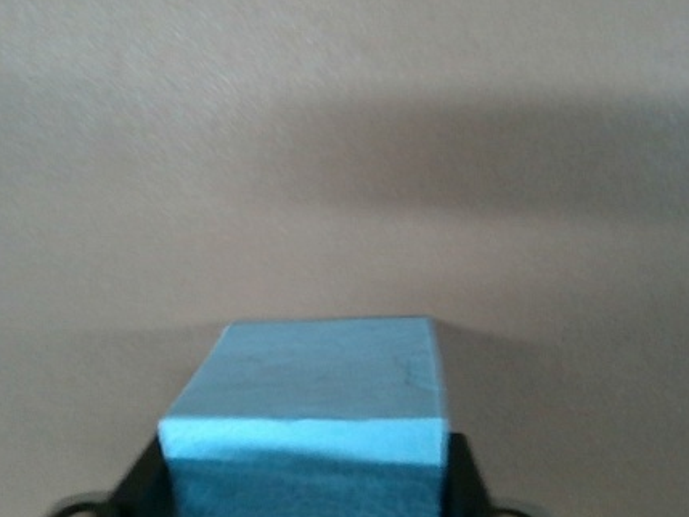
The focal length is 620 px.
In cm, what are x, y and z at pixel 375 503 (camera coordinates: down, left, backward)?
(5.2, -0.7, -13.3)

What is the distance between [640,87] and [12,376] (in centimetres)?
19.6

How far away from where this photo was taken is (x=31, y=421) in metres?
0.192

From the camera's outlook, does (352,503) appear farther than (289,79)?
No

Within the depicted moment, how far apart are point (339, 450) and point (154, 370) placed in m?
0.079

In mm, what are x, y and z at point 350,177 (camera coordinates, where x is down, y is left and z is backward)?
(-22, -2, -168)

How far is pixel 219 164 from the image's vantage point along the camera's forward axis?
0.558 feet

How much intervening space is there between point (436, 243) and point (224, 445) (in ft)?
0.254

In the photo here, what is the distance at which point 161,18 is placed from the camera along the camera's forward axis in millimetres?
162

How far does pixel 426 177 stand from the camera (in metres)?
0.167

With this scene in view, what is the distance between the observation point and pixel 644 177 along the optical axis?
0.534ft

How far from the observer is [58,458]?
0.638 feet

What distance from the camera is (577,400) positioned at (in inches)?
7.01

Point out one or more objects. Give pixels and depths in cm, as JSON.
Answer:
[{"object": "blue block", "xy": [307, 477], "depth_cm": 13.2}]

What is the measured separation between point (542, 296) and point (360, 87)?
75 millimetres

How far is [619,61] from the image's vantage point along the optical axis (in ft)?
0.514

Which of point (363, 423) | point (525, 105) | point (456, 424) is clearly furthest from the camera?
point (456, 424)
